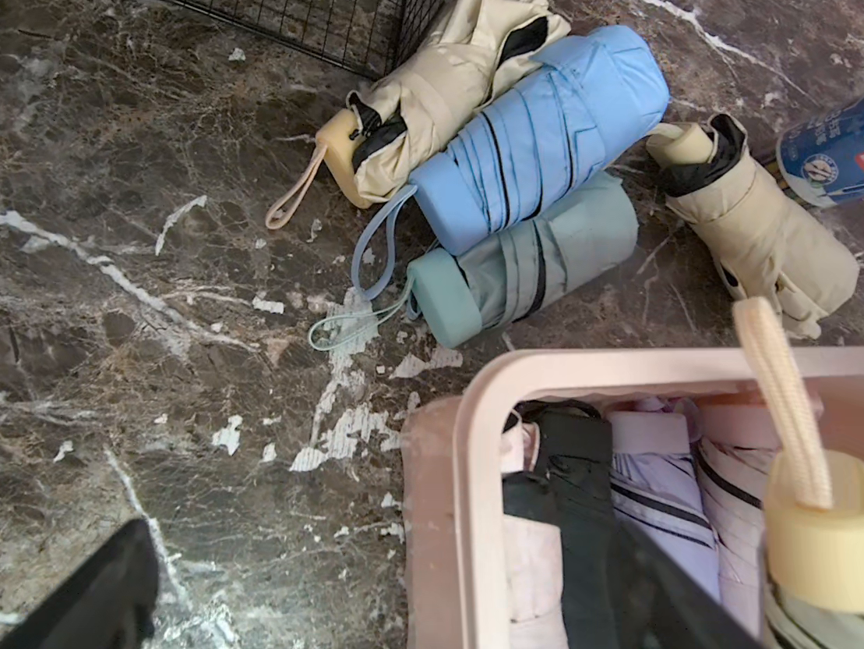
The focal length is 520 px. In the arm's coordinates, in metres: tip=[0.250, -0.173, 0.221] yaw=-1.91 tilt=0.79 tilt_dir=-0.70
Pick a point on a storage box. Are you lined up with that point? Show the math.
Storage box: at (701, 363)
Spot straight below the gripper: (250, 447)
Offset right in the image ≈ 0.154 m
Offset up in the image ≈ 0.036 m
Image right, in the arm's axes = (cos(yaw), sin(yaw)) = (cos(-1.91), sin(-1.91)) = (-0.333, -0.943)
Image up, in the arm's axes = (-sin(yaw), cos(yaw)) = (0.943, -0.333)
Move = offset right × image right + offset up × image up = 0.154 × (-0.333, -0.943) + 0.036 × (0.943, -0.333) = (-0.017, -0.157) m
New position = tip + move = (0.250, -0.173) + (-0.017, -0.157) = (0.233, -0.330) m
Distance to move = √((-0.017)² + (-0.157)²) = 0.158 m
Lined up (within 0.02 m)? 0.158 ≥ 0.02, so no
